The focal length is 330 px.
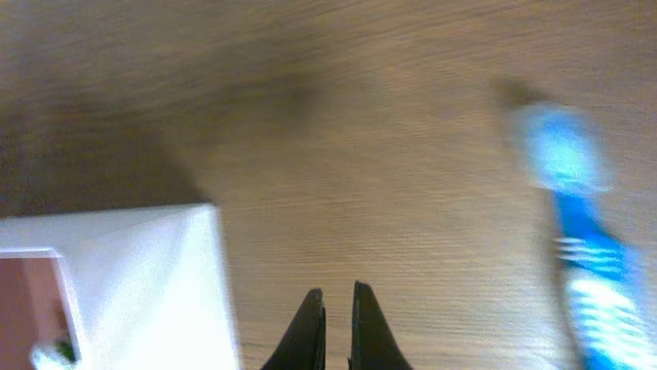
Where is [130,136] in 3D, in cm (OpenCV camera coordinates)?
(-12.9, -3.2, 21.9)

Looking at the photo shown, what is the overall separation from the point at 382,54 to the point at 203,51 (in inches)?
4.13

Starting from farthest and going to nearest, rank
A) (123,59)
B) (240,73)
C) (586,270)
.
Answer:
(123,59)
(240,73)
(586,270)

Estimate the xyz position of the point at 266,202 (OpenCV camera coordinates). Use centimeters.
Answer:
(-3.5, 1.1, 19.6)

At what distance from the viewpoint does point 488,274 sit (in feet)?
0.540

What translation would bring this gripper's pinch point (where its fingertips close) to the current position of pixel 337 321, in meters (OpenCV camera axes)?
(0.007, 0.045, 0.098)

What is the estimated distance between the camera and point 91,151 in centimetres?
23.1

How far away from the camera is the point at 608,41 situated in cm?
13.8

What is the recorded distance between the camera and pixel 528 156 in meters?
0.152

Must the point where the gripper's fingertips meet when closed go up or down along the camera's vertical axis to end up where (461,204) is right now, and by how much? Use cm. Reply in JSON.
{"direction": "up", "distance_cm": 2.5}

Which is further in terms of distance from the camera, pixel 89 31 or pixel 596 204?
pixel 89 31

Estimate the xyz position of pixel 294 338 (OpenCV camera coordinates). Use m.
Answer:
(-0.006, 0.030, 0.065)

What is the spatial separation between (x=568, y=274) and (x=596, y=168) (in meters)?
0.050

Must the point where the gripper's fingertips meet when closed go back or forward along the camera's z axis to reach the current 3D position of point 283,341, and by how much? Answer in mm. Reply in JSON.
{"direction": "back", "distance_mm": 30}

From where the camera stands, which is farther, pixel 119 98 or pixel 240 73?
pixel 119 98

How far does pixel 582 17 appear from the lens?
13.9 centimetres

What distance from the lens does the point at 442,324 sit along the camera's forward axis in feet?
0.574

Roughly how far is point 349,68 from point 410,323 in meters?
0.139

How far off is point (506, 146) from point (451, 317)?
0.298ft

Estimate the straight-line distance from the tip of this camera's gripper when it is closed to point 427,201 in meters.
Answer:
0.094

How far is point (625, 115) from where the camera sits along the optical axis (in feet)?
0.458

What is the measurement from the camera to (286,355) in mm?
60

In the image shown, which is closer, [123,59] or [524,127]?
[524,127]

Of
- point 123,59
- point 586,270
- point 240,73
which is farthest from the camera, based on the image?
point 123,59

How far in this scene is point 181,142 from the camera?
0.683ft

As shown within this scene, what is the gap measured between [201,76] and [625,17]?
0.206 metres

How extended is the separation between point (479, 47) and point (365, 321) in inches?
5.41
